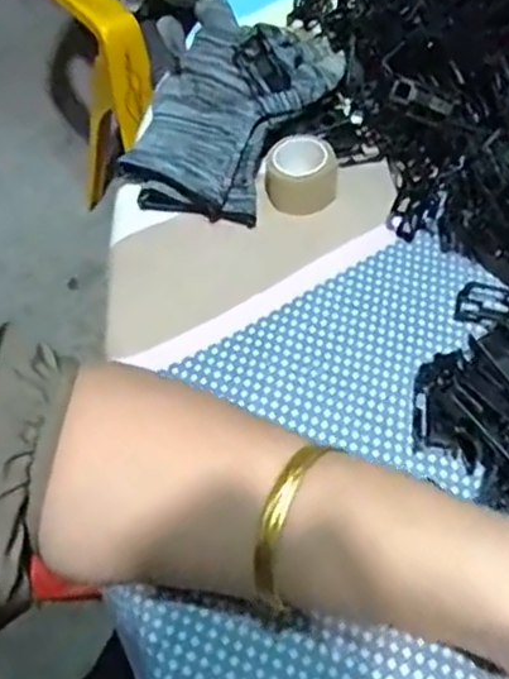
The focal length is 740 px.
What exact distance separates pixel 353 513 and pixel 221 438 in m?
0.055

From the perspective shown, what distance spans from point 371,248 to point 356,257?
1.1 centimetres

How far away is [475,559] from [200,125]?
0.899 ft

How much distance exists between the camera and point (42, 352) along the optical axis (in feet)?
0.904

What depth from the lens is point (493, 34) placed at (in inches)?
14.66

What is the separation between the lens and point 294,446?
0.264m

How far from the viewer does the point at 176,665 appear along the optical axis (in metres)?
0.281

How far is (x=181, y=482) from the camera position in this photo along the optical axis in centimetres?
25.4

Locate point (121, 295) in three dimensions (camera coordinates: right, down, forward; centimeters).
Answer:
(-7.1, -2.4, 39.6)

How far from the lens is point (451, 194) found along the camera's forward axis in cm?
37.6

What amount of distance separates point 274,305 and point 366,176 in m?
0.111

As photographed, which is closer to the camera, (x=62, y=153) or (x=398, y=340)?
(x=398, y=340)

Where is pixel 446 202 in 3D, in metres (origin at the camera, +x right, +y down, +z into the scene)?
(0.099, -0.071, 0.377)

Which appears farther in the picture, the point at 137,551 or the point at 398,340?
the point at 398,340

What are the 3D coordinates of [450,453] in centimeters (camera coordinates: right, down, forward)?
(8.4, 4.8, 32.2)

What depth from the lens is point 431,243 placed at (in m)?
0.387

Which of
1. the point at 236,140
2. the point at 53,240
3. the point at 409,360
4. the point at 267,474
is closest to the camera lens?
the point at 267,474

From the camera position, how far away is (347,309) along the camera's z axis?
1.190 ft

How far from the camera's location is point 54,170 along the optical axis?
1698 mm

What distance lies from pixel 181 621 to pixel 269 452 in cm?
7.9

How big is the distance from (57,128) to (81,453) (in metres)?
1.725

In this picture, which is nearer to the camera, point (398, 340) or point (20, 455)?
point (20, 455)

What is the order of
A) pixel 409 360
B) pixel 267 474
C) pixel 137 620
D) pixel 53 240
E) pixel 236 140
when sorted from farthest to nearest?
pixel 53 240 → pixel 236 140 → pixel 409 360 → pixel 137 620 → pixel 267 474
